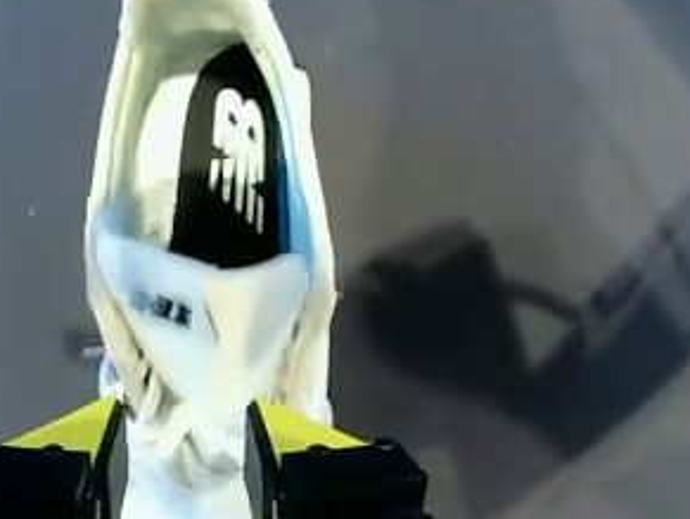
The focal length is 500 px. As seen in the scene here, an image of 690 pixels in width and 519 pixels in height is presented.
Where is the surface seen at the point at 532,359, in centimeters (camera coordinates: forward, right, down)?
(27.9, 11.3, 5.9)

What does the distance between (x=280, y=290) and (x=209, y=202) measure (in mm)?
75

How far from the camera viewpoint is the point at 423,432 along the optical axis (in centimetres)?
26.7

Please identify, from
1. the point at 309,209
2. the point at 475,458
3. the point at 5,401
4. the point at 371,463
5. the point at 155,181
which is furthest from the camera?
the point at 475,458

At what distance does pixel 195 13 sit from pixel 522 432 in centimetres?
27.7

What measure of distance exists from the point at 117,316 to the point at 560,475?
28.8 cm

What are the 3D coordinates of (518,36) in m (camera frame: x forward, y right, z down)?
(0.278, 0.116, -0.130)

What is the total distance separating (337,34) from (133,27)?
14.1 centimetres

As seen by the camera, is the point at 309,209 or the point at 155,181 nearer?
the point at 309,209

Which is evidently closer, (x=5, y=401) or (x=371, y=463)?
(x=371, y=463)

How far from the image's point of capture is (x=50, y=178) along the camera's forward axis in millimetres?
227

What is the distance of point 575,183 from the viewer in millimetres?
284

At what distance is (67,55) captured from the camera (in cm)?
22.7

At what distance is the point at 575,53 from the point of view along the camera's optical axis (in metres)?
0.29

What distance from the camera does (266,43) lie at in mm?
153

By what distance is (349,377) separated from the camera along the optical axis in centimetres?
25.8

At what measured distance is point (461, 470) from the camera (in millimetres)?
272

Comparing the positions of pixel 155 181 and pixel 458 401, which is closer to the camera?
pixel 155 181

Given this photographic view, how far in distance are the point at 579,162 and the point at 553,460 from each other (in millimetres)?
181

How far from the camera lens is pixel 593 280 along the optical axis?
0.29 meters

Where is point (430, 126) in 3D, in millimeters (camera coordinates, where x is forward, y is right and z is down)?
(266, 49, -70)

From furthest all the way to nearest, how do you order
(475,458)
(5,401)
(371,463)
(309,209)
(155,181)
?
(475,458) > (5,401) > (155,181) > (309,209) > (371,463)

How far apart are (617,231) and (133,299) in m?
0.29
